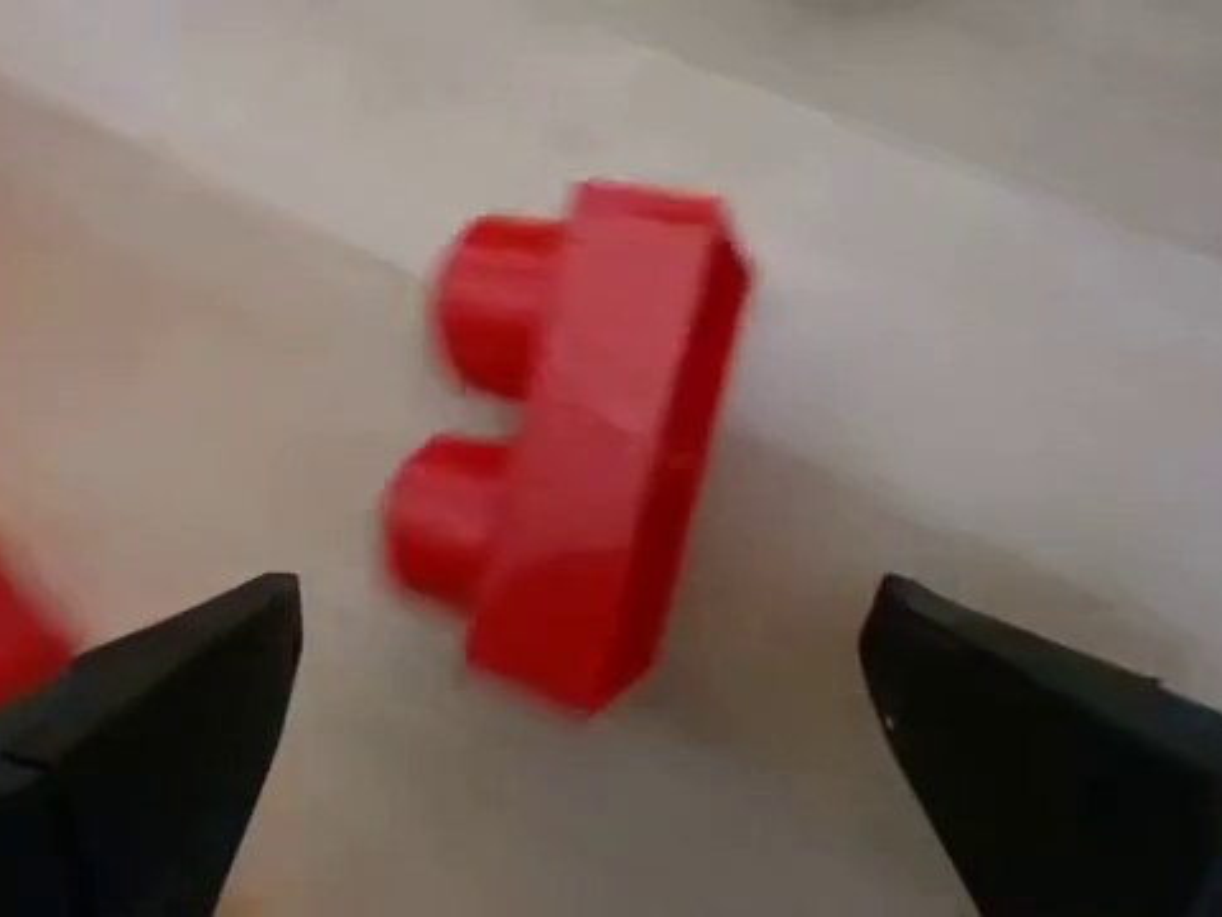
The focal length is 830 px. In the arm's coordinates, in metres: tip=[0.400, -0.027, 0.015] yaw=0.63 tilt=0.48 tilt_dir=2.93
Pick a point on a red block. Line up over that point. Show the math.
Red block: pixel (589, 304)
Where the gripper would land: (588, 602)
Error right in the image ~ 0.002 m
Error up in the image ~ 0.038 m
Image right, in the arm's axes = (cos(yaw), sin(yaw)) = (cos(0.63), sin(0.63)) = (0.808, 0.589)
Image up, in the arm's axes = (-sin(yaw), cos(yaw)) = (-0.589, 0.808)
Move = error right * image right + error up * image up = 0.002 * (0.808, 0.589) + 0.038 * (-0.589, 0.808) = (-0.021, 0.032) m
New position = tip + move = (0.400, -0.027) + (-0.021, 0.032) = (0.379, 0.005) m
Length of the move = sqrt((-0.021)**2 + 0.032**2) = 0.038 m
Lined up before moving (within 0.02 m)? 0.038 >= 0.02, so no
